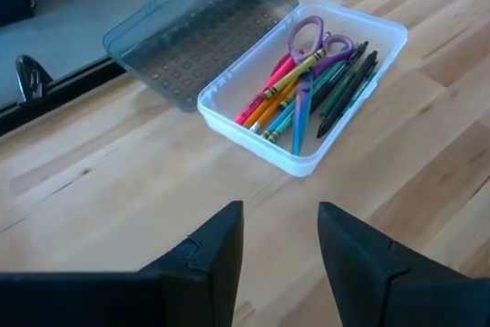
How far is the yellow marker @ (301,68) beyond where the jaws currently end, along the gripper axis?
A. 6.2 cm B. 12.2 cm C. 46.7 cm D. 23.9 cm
D. 23.9 cm
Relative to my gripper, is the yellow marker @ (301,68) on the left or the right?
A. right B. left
A. right
